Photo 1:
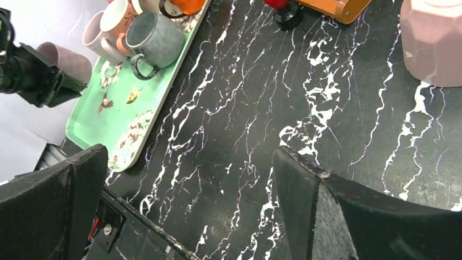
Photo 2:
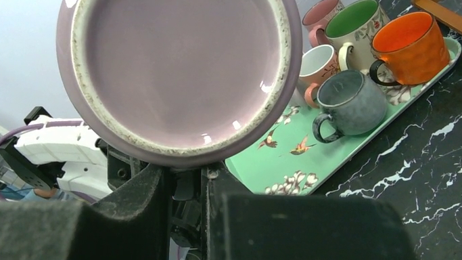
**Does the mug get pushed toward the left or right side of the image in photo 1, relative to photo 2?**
Left.

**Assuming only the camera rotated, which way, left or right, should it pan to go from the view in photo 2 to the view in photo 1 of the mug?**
Right.

